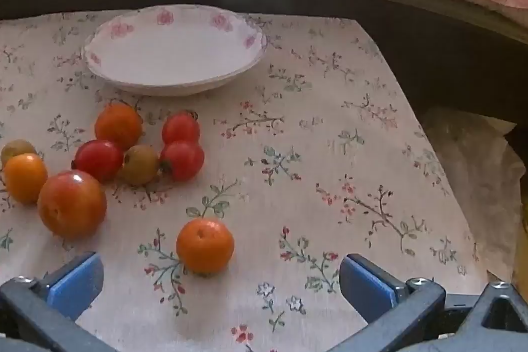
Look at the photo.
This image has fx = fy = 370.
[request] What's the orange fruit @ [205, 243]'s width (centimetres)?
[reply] 3.2 cm
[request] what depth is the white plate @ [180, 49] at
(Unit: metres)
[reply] 0.383 m
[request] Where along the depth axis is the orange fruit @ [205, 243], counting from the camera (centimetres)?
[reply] 19.9 cm
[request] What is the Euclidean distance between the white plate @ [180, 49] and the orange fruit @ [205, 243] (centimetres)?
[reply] 25.2 cm
